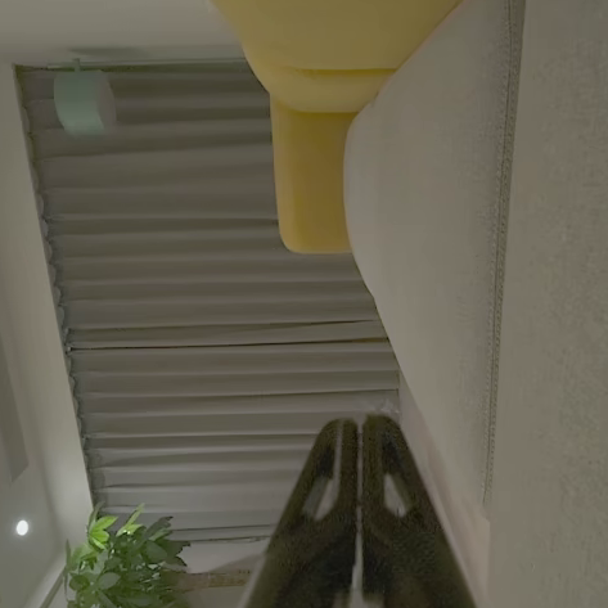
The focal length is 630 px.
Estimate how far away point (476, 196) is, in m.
0.583
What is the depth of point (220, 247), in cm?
380.7
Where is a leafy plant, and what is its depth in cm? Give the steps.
Pixel: (126, 570)
Opposite edges: (65, 591), (179, 584)
Size in pixels = √((179 − 65)² + (591 − 584)²) = 114 px
Real size ≈ 61.3 cm
Distance from the camera = focal length × real size / size in pixels = 630 × 61.3 / 114 = 338.8 cm
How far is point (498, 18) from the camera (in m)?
0.538
